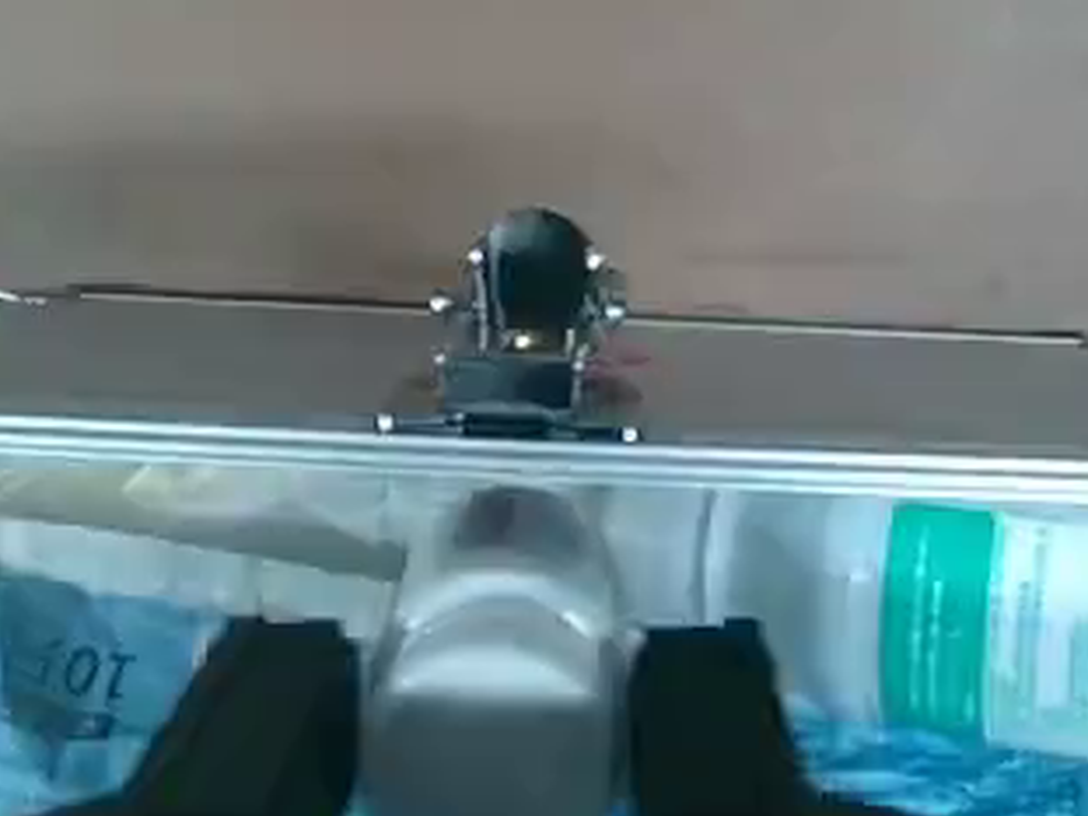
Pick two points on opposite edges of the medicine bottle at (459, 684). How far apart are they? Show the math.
True size ≈ 2.4 cm
Opposite edges: (370, 675), (624, 702)
Size in pixels = √((624 - 370)² + (702 - 675)²) = 255 px
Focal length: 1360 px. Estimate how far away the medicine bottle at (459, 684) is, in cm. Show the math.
Distance = focal length · true size / size in pixels = 1360 · 2.4 / 255 = 12.8 cm
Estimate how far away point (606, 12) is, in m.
0.28
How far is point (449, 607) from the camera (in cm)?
13.4
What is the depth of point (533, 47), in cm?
28.2
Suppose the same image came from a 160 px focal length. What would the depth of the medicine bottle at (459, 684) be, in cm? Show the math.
Distance = focal length · true size / size in pixels = 160 · 2.4 / 255 = 1.5 cm
